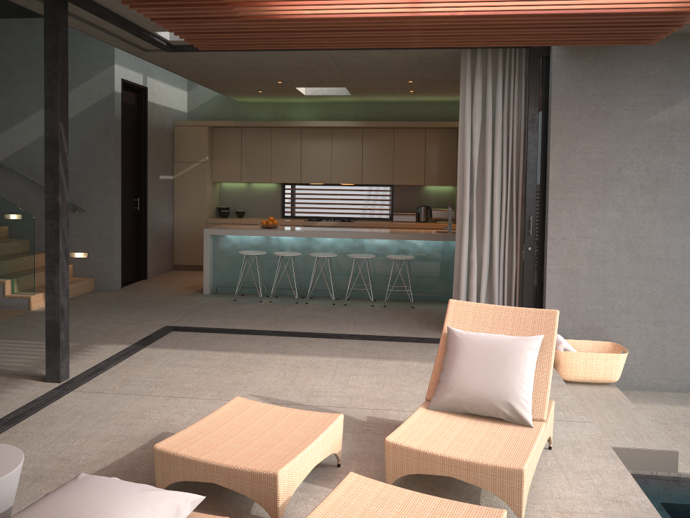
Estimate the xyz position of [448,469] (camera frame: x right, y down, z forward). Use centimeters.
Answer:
(50, 102, 309)

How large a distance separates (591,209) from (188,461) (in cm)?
428

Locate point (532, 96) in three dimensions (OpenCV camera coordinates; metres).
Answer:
(1.81, -1.56, 5.82)

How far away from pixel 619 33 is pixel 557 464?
129 inches

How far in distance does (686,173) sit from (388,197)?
19.0 feet

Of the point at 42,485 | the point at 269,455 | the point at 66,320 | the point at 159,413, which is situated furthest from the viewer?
the point at 66,320

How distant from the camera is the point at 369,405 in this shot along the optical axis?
452cm

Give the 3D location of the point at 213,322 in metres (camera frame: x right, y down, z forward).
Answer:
(-1.45, 0.70, 6.87)

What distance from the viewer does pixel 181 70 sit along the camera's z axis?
762cm

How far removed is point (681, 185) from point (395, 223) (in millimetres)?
5132

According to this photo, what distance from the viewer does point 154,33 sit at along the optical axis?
5.67m

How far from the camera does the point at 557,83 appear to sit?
559 centimetres

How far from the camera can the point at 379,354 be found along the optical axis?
5792 millimetres

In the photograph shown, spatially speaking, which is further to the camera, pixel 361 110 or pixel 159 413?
pixel 361 110

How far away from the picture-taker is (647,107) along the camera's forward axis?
18.1 feet

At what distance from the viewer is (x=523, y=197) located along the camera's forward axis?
622cm

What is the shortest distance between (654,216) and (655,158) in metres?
0.52

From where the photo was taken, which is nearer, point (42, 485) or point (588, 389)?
point (42, 485)

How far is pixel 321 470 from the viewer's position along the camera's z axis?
11.5 feet

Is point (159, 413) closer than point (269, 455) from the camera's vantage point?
No

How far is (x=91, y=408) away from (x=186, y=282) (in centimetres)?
519

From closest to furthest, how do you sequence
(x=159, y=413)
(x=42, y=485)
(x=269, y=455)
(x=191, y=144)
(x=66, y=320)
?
(x=269, y=455)
(x=42, y=485)
(x=159, y=413)
(x=66, y=320)
(x=191, y=144)

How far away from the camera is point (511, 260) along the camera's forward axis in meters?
6.31
